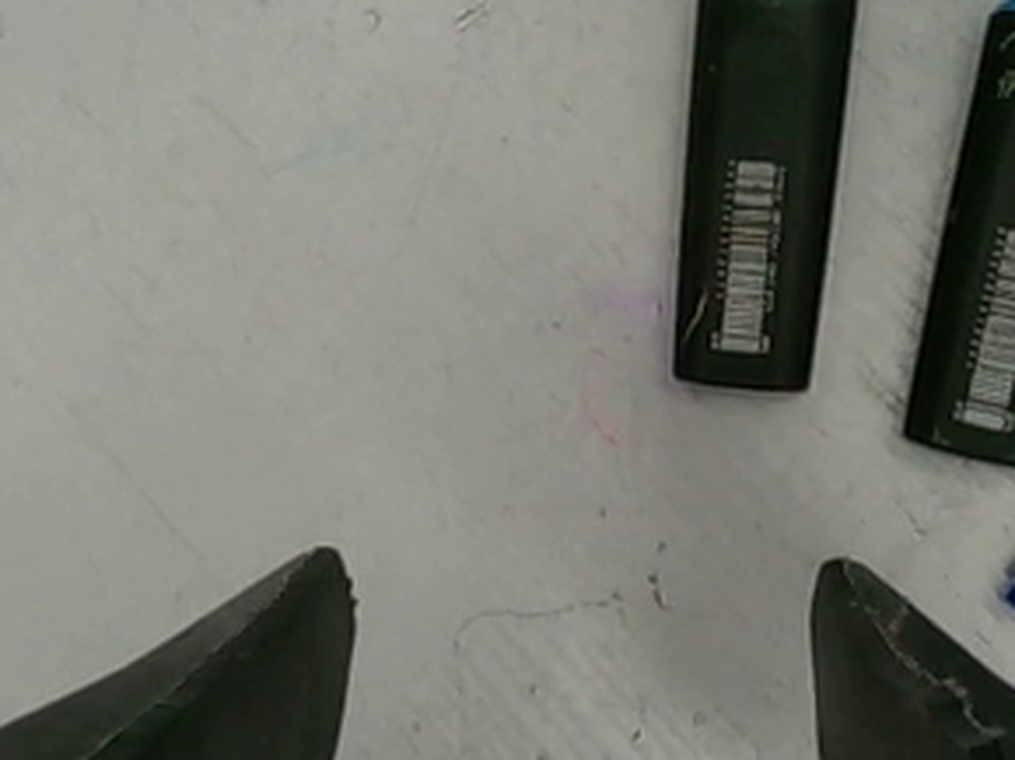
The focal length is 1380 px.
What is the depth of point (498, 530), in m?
0.253
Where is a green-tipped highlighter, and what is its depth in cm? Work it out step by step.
Location: (778, 1)
Endpoints: (696, 93), (846, 108)
Span in pixels = √((846 - 696)² + (108 - 93)²) = 151 px
Real span ≈ 2.6 cm
Distance = focal length · real span / span in pixels = 1380 · 2.6 / 151 = 23.8 cm
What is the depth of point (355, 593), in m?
0.257
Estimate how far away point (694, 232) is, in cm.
23.7
